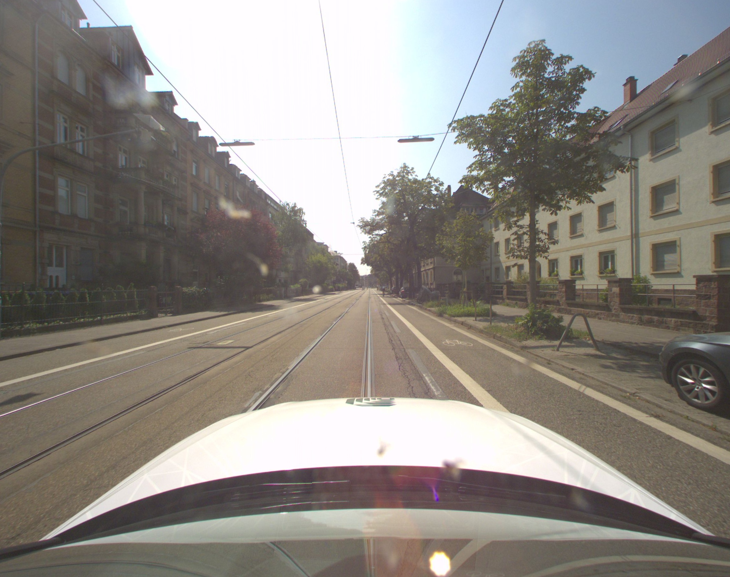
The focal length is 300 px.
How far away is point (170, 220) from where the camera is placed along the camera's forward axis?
25.8m

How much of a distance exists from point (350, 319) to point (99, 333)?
9.31 meters

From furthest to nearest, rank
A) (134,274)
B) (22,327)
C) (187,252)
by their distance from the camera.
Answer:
(187,252), (134,274), (22,327)

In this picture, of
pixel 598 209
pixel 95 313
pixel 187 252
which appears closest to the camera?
pixel 95 313

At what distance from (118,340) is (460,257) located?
1462cm

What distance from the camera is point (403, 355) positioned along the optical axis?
6656 millimetres

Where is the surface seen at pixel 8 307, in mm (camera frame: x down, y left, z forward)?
(571, 10987, 9258)

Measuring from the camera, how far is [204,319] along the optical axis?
15.4m

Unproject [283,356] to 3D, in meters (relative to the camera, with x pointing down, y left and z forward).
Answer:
(1.49, 1.79, 6.66)

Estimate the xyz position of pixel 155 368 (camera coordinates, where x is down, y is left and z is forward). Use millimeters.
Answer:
(1517, 4049, 5812)

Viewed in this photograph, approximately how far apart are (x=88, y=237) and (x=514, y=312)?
24.9 meters

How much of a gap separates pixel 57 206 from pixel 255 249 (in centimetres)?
1142

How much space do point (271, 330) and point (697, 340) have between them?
1031 cm

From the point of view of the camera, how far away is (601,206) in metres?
19.2

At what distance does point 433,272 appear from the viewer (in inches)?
1655

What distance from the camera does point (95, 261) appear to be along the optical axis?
61.3 feet

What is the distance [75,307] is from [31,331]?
220 cm

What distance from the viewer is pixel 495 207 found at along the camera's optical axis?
1017 cm

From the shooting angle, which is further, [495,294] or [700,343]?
[495,294]

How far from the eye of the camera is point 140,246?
19.6 m

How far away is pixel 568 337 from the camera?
8.29 meters

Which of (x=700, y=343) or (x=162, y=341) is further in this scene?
(x=162, y=341)
